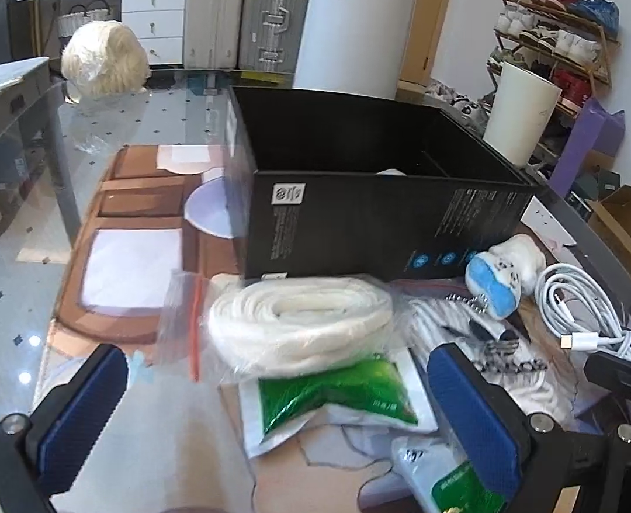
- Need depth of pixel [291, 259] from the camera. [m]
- 0.172 meters
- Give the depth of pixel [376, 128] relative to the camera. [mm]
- 261 millimeters
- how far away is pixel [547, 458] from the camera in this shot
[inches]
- 2.2 inches
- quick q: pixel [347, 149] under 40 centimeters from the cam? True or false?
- true
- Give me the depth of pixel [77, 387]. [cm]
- 7.4 centimeters
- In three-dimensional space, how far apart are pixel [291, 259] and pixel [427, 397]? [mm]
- 90 millimeters
